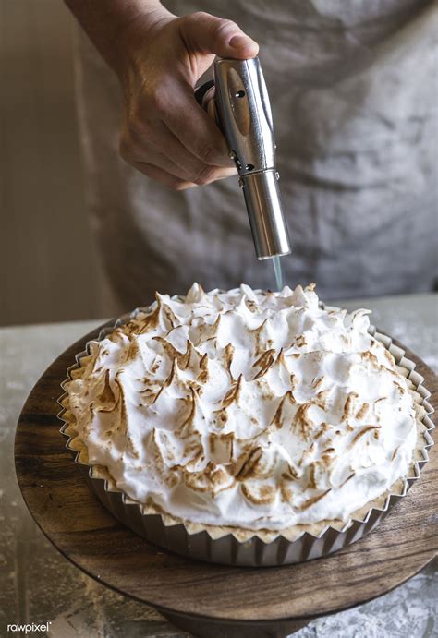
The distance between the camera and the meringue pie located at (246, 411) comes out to 28 inches.
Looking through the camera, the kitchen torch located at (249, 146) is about 30 inches away.
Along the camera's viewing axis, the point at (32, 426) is 30 inches out.
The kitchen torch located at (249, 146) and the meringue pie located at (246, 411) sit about 7 inches from each other.
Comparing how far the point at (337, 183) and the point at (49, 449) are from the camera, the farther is the point at (337, 183).
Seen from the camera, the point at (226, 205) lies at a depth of 44 inches.
